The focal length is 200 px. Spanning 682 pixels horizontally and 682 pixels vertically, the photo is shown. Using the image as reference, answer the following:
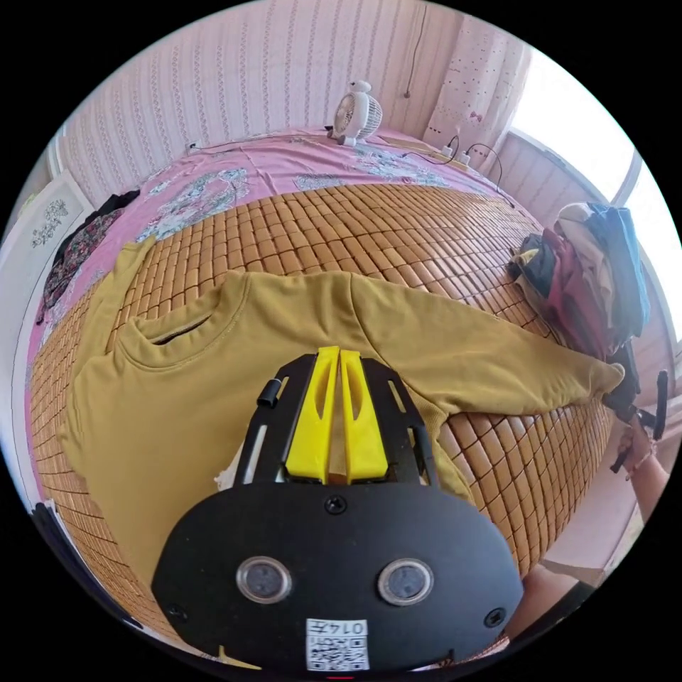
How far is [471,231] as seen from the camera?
35.4cm

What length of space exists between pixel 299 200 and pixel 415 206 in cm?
25.8

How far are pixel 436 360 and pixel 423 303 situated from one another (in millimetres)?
78

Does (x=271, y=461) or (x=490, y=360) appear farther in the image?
(x=490, y=360)

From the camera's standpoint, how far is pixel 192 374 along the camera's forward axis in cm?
18.2

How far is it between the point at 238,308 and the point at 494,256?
1.592 ft

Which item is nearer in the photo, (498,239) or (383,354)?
(383,354)

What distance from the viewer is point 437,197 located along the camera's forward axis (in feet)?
1.34

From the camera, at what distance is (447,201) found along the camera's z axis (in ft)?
1.34

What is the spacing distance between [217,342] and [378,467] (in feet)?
0.70

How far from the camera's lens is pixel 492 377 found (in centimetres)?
21.4

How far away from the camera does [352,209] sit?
33.3 centimetres

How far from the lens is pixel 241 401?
0.586 ft

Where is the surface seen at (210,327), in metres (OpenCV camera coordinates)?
(-0.159, -0.026, 0.205)

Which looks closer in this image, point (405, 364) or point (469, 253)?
point (405, 364)

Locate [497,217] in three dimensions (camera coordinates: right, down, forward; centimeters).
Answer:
(48.8, -41.8, 43.2)

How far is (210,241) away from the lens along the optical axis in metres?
0.28

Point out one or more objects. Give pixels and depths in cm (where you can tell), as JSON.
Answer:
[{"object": "pink sheet", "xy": [234, 167]}, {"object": "small white fan", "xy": [359, 114]}, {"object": "bamboo mat", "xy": [398, 234], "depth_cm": 30.9}, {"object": "deep yellow long sleeve", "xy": [213, 398], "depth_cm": 17.6}]
